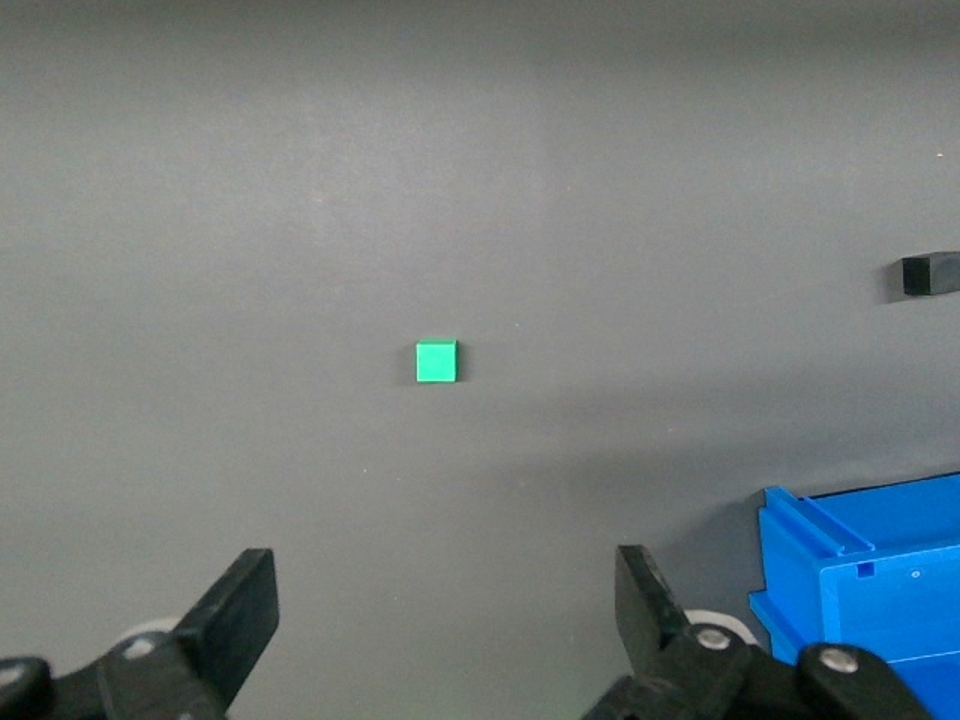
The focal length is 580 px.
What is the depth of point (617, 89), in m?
0.520
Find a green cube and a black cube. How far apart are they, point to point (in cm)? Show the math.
Green cube: at (437, 363), depth ≈ 53.5 cm
Black cube: at (930, 273), depth ≈ 51.9 cm
Difference in the image plane ≈ 45.2 cm
Depth difference = 53.5 − 51.9 = 1.6 cm
Total distance = √(difference in the image plane² + depth difference²) = √(45.2² + 1.6²) = 45.2 cm
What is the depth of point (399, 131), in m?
0.527
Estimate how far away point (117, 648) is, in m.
0.107
